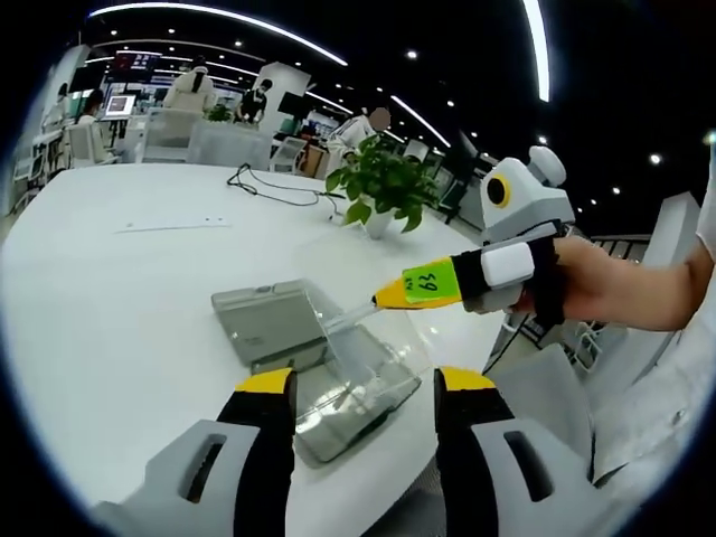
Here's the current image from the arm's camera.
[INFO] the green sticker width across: 0.7 in
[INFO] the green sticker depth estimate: 4.9 in
